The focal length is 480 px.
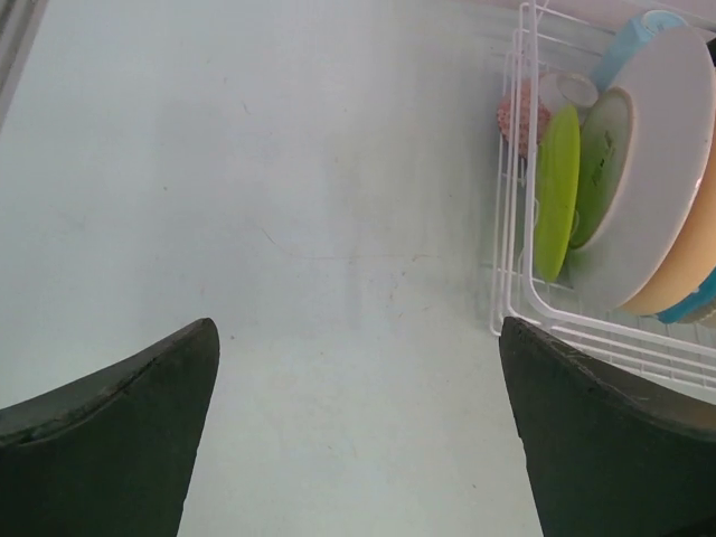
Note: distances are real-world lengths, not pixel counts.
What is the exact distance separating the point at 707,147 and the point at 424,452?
0.28 meters

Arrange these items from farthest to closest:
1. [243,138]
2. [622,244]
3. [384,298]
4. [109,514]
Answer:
1. [243,138]
2. [384,298]
3. [622,244]
4. [109,514]

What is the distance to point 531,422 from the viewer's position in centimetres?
12.1

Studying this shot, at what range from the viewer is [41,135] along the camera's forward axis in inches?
16.72

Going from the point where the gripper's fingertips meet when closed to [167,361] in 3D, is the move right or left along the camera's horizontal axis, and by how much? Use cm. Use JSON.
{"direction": "left", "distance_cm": 4.4}

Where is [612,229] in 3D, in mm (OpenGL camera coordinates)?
(183, 28, -342)

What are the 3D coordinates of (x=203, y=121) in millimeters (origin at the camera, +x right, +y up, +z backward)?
(-149, 142, -464)

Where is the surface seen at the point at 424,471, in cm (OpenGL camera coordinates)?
(5.0, -15.4, -36.2)

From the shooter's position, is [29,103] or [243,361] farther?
[29,103]

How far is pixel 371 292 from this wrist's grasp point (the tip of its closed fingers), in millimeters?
270

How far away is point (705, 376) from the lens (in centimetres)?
43.9

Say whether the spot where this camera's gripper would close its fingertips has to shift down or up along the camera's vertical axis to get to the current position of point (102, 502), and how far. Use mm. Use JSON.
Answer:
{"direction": "down", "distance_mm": 23}

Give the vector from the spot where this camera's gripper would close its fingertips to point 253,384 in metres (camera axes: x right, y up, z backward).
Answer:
(-0.080, -0.070, -0.217)

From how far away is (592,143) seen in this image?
0.38 meters

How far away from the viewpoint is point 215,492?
33.0 cm

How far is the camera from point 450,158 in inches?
19.84

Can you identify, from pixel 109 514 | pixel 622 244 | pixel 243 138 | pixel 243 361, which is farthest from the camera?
pixel 243 138

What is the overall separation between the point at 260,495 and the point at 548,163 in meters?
0.33

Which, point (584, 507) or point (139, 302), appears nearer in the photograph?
point (584, 507)

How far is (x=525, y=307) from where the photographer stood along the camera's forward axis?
0.44 m

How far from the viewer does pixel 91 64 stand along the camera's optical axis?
1.538ft

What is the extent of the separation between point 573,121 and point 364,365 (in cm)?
25.1

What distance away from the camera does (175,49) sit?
49.7 cm

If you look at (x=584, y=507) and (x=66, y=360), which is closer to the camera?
(x=584, y=507)

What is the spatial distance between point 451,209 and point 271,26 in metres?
0.29

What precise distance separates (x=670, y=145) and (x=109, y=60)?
1.619 ft

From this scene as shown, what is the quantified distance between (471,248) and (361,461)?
0.22 meters
